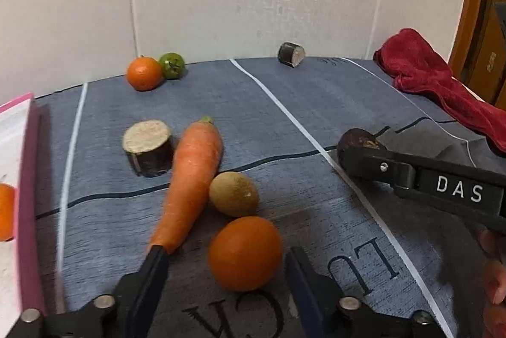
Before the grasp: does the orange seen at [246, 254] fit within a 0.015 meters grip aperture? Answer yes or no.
no
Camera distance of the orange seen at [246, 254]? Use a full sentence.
The distance from the camera to the orange seen at [246, 254] is 10.9 centimeters.
